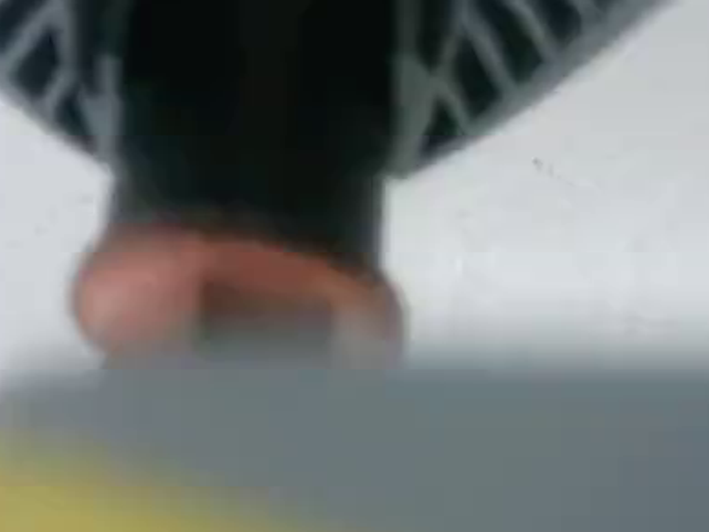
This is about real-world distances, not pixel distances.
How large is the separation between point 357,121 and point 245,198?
1.2cm

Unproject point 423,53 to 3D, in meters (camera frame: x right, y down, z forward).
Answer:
(0.006, -0.017, 0.068)

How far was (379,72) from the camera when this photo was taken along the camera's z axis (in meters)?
0.069

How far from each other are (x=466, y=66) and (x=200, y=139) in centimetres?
2.2

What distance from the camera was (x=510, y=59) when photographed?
6.4 cm

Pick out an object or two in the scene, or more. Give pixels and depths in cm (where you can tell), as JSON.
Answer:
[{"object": "bolt", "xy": [234, 289]}, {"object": "sleeve", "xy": [253, 21], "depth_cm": 6.6}]

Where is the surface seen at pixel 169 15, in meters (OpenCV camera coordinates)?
(-0.014, -0.019, 0.068)

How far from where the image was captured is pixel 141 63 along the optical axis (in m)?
0.068

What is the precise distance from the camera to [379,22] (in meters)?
0.070

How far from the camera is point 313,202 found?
0.202 ft

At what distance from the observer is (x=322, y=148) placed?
0.208 feet

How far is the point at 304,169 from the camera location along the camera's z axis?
0.205 feet

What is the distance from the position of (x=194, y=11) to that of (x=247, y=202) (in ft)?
0.056

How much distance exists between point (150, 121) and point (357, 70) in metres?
0.016

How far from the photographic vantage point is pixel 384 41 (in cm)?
7.0
